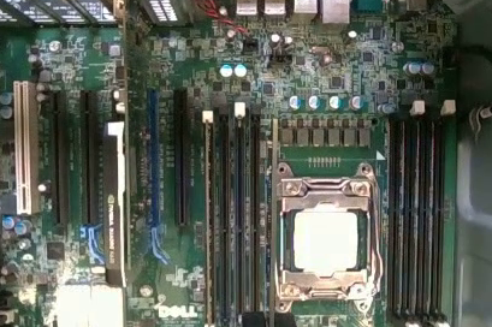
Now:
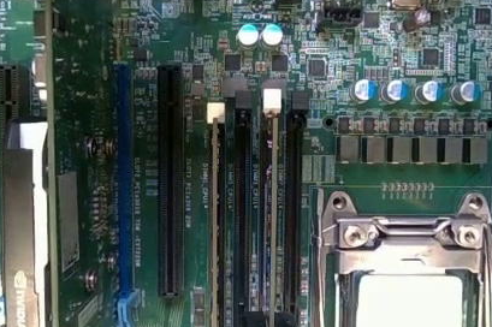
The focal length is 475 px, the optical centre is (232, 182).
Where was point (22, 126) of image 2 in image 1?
[108, 124]
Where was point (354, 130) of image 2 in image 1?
[291, 126]
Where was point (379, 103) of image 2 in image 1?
[306, 110]
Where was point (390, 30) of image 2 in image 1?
[311, 66]
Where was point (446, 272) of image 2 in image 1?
[347, 210]
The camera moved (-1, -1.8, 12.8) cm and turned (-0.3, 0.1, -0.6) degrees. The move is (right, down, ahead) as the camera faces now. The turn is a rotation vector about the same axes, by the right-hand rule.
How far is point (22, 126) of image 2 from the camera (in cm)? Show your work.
In image 1: (108, 124)
Lens distortion: small
Corrected for the turn = (108, 124) rotated by (0.3, -0.1, 0.6) degrees = (108, 120)
Disparity in x = 108 - 22 = 86 px
Pixels from centre = 108 - 232 = -124 px
Depth = (focal length * move right - pixels from centre * move ahead) / disparity = (475 * (-1) - (-124) * 12.8) / 86 = (-475 - (-1587.2)) / 86 = 1112.2 / 86 = 12.9 cm
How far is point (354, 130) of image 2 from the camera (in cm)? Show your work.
In image 1: (291, 126)
Lens distortion: small
Corrected for the turn = (291, 126) rotated by (0.3, -0.1, 0.6) degrees = (291, 124)
Disparity in x = 291 - 354 = -63 px
Pixels from centre = 291 - 232 = 59 px
Depth = (focal length * move right - pixels from centre * move ahead) / disparity = (475 * (-1) - 59 * 12.8) / (-63) = (-475 - 755.2) / (-63) = -1230.2 / (-63) = 19.5 cm
